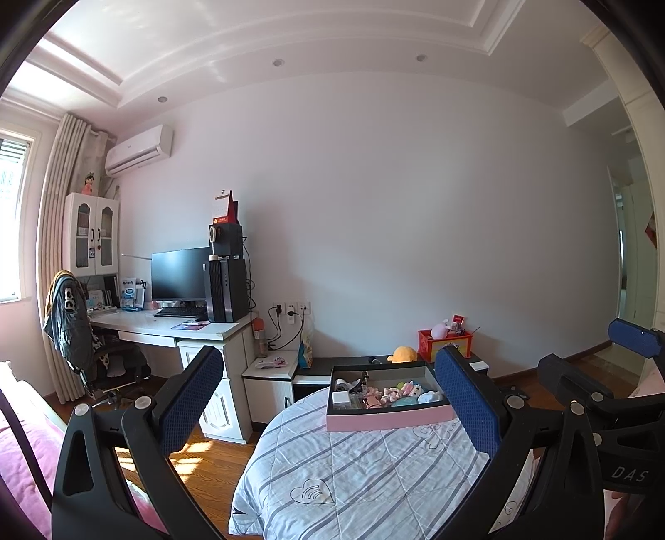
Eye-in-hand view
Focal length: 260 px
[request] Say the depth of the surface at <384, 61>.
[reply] roughly 1.44 meters
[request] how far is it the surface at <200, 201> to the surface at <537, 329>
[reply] roughly 2.93 meters
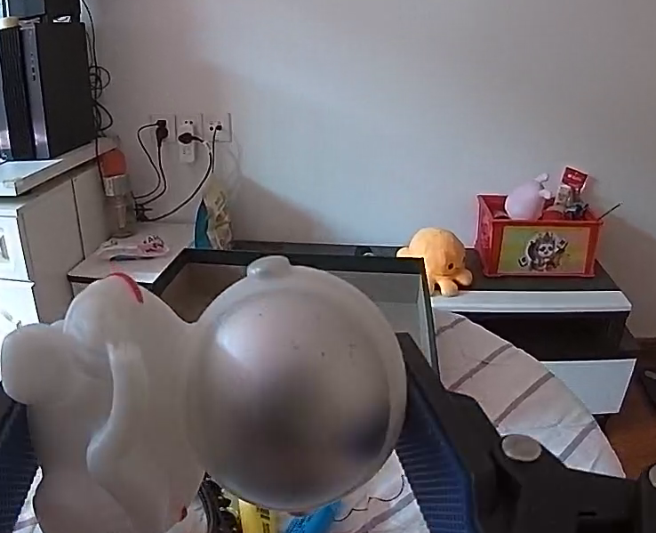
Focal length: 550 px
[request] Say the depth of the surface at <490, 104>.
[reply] roughly 1.44 meters
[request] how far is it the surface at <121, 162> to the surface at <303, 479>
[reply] roughly 1.56 meters
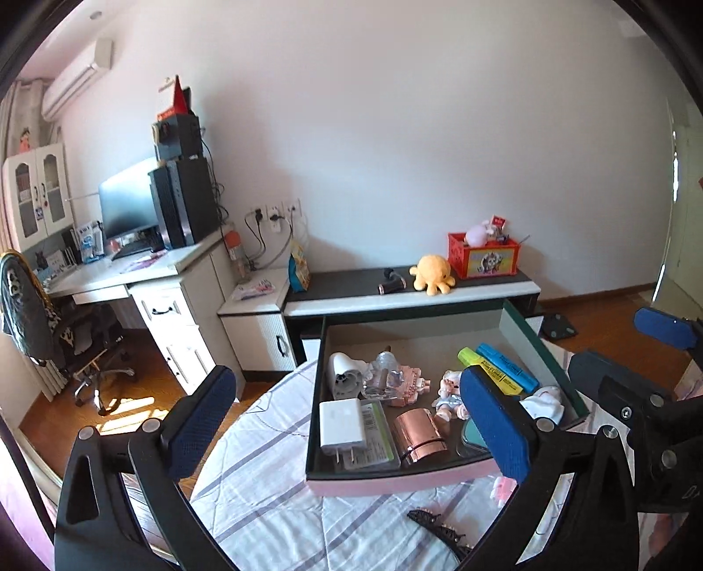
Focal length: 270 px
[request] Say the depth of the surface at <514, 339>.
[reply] roughly 0.33 meters
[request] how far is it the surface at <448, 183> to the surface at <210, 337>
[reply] roughly 1.29 meters
